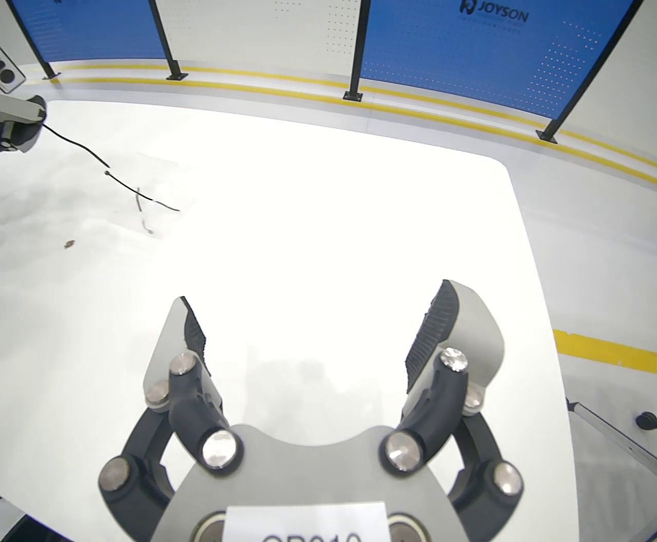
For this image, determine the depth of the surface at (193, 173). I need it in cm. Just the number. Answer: 37
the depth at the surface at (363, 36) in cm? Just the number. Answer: 140
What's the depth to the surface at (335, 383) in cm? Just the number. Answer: 22
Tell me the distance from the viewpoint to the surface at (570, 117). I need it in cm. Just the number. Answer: 155
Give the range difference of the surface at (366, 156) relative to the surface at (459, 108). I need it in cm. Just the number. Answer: -130
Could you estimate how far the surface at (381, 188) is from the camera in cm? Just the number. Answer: 36
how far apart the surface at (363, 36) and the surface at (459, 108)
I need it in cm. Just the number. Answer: 85
